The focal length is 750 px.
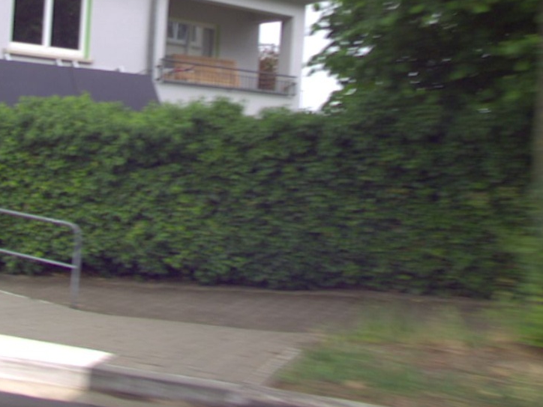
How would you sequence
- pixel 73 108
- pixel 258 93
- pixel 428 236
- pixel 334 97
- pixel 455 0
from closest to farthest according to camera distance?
pixel 455 0 → pixel 428 236 → pixel 73 108 → pixel 334 97 → pixel 258 93

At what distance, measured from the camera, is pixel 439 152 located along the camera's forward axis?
923 cm

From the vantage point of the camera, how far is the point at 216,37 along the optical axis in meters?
17.8

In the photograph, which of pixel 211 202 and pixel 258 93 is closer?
pixel 211 202

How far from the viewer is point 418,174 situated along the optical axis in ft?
30.9

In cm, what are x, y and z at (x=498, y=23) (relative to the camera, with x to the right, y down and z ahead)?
(286, -226, 1015)

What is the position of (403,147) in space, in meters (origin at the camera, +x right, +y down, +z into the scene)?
(1.54, -0.67, 9.40)

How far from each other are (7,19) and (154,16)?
3165 millimetres

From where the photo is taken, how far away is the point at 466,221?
9.16 metres

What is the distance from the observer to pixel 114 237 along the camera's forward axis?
10.2 meters

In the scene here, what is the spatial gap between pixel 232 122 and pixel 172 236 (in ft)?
5.61

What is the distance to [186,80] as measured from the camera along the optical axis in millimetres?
16920

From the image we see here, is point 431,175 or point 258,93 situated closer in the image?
point 431,175

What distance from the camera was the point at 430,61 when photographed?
425 inches

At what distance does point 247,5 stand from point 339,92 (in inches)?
196

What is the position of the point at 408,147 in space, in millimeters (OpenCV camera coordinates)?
(1589, -670, 9376)

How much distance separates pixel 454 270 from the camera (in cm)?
922

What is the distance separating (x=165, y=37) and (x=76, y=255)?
6033mm

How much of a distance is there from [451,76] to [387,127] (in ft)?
4.47

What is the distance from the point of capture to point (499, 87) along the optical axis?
9.74 metres

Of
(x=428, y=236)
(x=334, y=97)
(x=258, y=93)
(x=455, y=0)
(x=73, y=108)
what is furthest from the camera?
(x=258, y=93)

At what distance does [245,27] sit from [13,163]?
940 centimetres

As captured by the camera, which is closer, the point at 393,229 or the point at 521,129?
the point at 521,129
